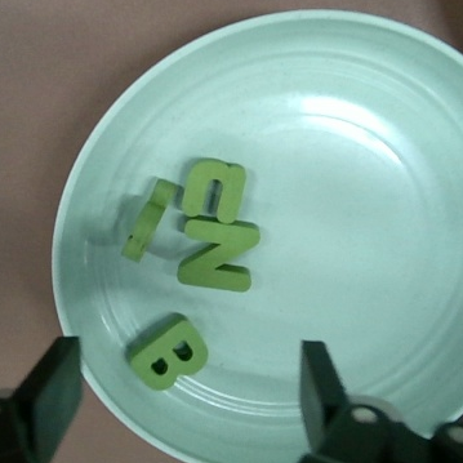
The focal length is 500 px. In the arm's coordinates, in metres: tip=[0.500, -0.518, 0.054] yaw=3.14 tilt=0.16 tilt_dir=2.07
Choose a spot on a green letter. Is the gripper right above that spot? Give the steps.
Green letter: pixel (205, 268)
Spot straight below the gripper: (188, 302)
Error right in the image ≈ 0.008 m
Error up in the image ≈ 0.019 m
Image right, in the arm's axes = (cos(yaw), sin(yaw)) = (cos(3.14), sin(3.14)) = (-1.000, 0.002)
Image up, in the arm's axes = (-sin(yaw), cos(yaw)) = (-0.002, -1.000)
Move = error right × image right + error up × image up = 0.008 × (-1.000, 0.002) + 0.019 × (-0.002, -1.000) = (-0.008, -0.019) m
New position = tip + move = (0.500, -0.518) + (-0.008, -0.019) = (0.492, -0.537) m
Length of the move = √((-0.008)² + (-0.019)²) = 0.021 m
Lined up (within 0.02 m)? 0.021 ≥ 0.02, so no
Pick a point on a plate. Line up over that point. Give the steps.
Plate: pixel (394, 199)
Spot straight below the gripper: (188, 302)
Error right in the image ≈ 0.088 m
Error up in the image ≈ 0.043 m
Image right, in the arm's axes = (cos(yaw), sin(yaw)) = (cos(3.14), sin(3.14)) = (-1.000, 0.002)
Image up, in the arm's axes = (-sin(yaw), cos(yaw)) = (-0.002, -1.000)
Move = error right × image right + error up × image up = 0.088 × (-1.000, 0.002) + 0.043 × (-0.002, -1.000) = (-0.088, -0.043) m
New position = tip + move = (0.500, -0.518) + (-0.088, -0.043) = (0.412, -0.561) m
Length of the move = √((-0.088)² + (-0.043)²) = 0.098 m
Lined up before the move (within 0.02 m)? 0.098 ≥ 0.02, so no
